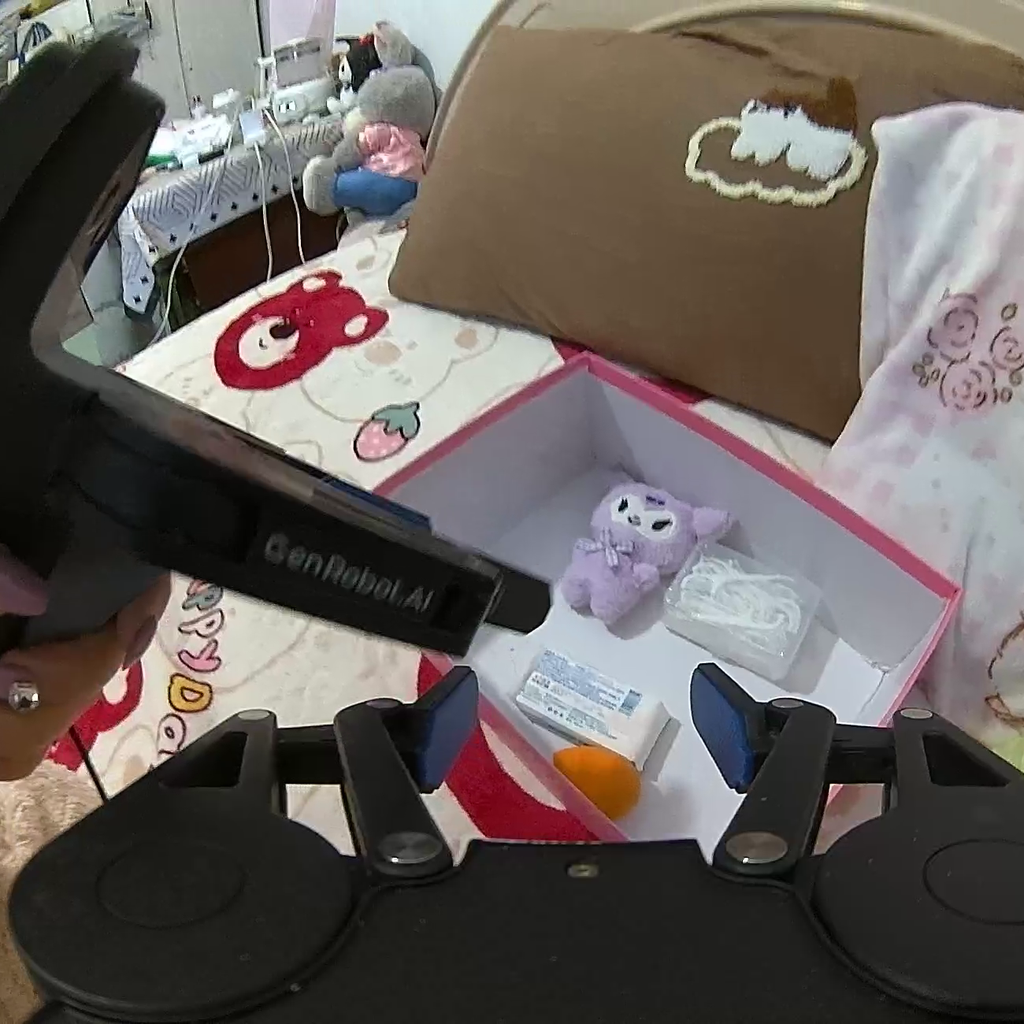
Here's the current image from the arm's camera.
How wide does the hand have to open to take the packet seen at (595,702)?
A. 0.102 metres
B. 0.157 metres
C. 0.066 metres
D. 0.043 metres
D. 0.043 metres

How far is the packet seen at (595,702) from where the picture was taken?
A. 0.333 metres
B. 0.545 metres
A. 0.333 metres

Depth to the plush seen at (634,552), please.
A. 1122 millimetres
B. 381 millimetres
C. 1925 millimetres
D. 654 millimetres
B. 381 millimetres

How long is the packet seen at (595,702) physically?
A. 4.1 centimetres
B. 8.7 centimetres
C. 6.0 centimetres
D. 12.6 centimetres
B. 8.7 centimetres

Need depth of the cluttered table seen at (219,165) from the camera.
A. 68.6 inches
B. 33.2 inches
B. 33.2 inches

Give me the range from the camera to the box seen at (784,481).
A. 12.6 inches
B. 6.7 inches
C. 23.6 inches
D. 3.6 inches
A. 12.6 inches

